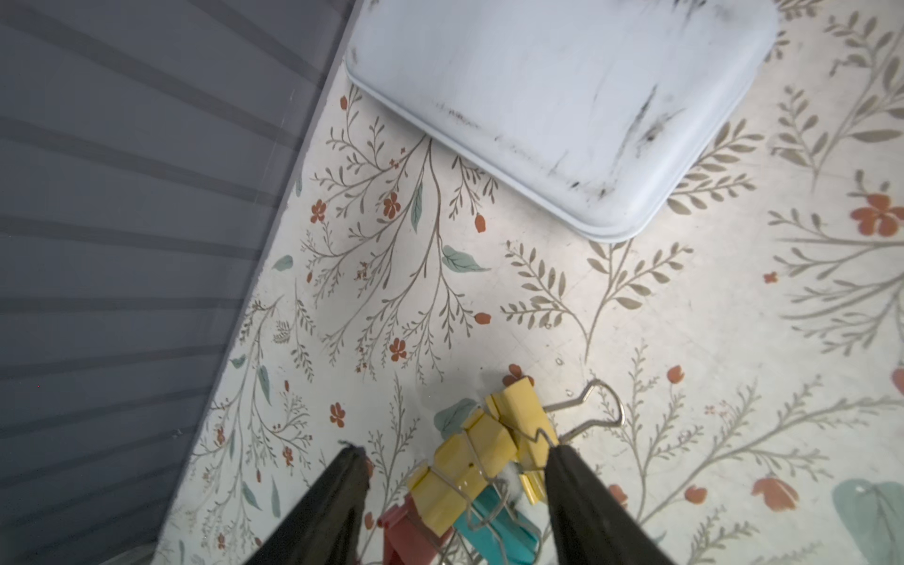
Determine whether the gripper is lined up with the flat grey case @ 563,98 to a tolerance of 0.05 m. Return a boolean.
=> false
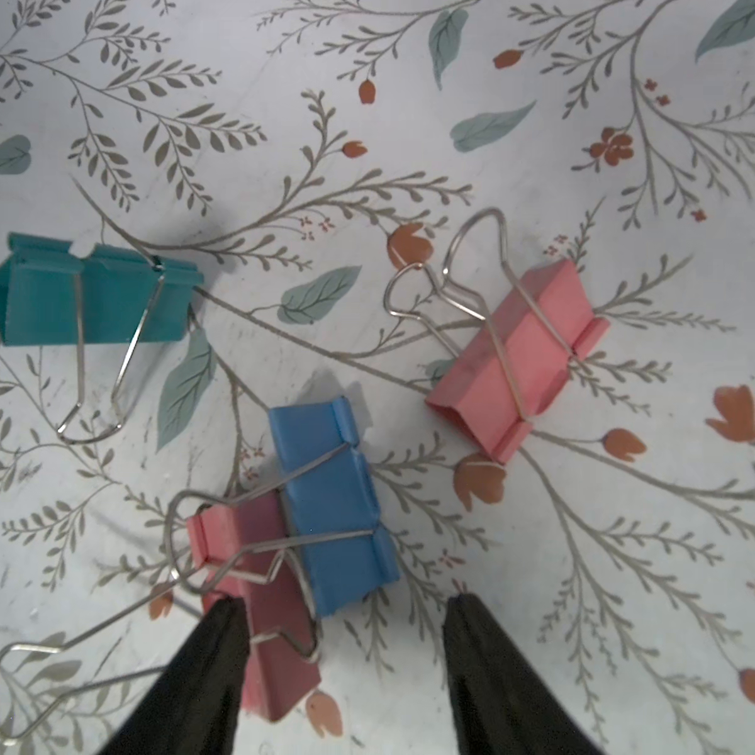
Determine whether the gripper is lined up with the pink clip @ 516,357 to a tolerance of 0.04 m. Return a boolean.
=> false
